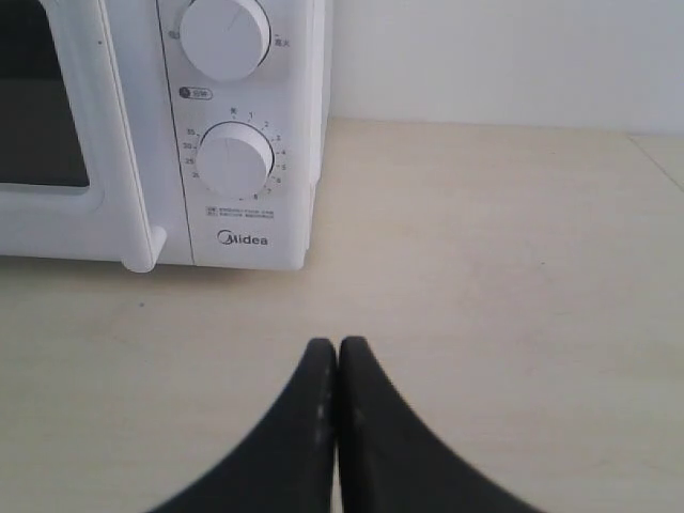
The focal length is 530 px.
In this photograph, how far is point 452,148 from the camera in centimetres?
62.7

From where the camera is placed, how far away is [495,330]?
1.247 feet

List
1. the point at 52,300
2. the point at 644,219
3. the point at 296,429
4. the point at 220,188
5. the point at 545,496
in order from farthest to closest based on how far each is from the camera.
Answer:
the point at 644,219, the point at 52,300, the point at 220,188, the point at 545,496, the point at 296,429

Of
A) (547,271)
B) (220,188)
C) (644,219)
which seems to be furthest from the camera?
(644,219)

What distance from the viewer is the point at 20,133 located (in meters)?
0.337

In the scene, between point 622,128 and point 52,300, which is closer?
point 52,300

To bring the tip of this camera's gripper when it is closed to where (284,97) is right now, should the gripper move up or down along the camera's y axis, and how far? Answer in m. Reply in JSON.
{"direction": "up", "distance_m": 0.112}

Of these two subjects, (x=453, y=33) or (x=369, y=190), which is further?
(x=453, y=33)

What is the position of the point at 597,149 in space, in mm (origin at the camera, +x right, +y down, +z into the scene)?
(312, -104, 644)

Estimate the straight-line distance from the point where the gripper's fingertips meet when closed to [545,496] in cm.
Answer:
22.1

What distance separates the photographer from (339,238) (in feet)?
1.520

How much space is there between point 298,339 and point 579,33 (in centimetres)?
49.6

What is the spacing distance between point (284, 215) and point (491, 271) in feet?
0.606

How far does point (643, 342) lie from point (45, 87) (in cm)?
42.9

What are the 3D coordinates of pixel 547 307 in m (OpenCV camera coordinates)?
(0.158, 0.055, 0.403)

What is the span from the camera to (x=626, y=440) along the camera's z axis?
1.020 feet

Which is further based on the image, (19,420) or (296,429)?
(19,420)

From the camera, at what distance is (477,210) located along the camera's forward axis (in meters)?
0.514

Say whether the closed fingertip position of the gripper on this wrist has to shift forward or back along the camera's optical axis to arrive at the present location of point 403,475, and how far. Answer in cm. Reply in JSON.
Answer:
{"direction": "back", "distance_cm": 5.3}

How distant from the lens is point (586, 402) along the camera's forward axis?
332 millimetres

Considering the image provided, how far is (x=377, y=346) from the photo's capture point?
361 millimetres

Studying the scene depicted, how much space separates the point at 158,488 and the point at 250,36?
0.239 metres

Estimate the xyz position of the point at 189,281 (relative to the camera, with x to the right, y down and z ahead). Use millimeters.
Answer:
(-116, 36, 407)

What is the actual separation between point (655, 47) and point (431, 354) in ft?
1.639

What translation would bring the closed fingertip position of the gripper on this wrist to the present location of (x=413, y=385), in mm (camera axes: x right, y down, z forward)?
(47, 64, 216)

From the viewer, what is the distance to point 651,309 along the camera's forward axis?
16.04 inches

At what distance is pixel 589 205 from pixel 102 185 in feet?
1.463
